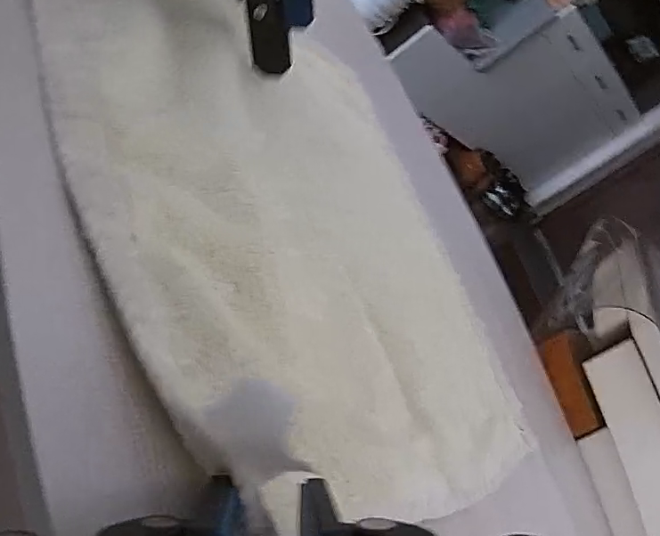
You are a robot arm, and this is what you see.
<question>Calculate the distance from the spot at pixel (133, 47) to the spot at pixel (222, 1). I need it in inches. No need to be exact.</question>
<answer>I'd say 5 inches.</answer>
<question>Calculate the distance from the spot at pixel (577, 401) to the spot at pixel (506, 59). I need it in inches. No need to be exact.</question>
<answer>I'd say 92 inches.</answer>
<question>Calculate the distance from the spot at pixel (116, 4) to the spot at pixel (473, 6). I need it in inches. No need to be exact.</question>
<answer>I'd say 92 inches.</answer>
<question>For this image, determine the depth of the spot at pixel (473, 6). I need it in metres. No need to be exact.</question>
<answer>Looks like 2.34 metres.</answer>
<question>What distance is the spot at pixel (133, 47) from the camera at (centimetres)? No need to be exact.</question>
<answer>Its depth is about 26 centimetres.</answer>
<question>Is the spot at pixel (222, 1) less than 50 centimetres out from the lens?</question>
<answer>Yes</answer>
